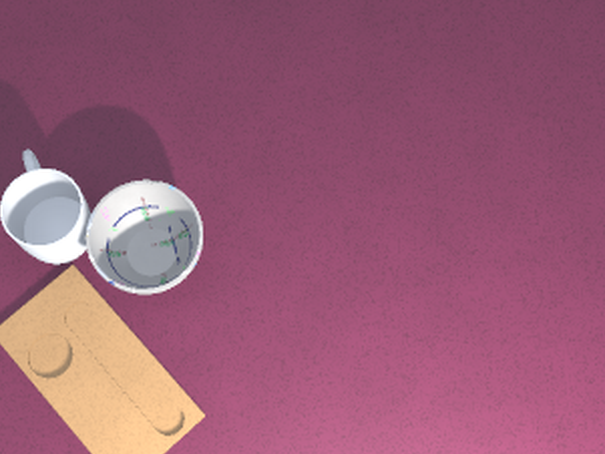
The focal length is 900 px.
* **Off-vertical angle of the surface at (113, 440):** 90°
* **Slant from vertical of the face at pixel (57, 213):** 90°
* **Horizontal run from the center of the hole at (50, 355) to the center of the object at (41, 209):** 13.6 cm
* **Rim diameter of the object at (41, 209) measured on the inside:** 7.7 cm
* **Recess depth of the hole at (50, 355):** 0.6 cm
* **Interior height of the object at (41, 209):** 7.1 cm
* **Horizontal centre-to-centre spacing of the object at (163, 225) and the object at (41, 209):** 10.4 cm
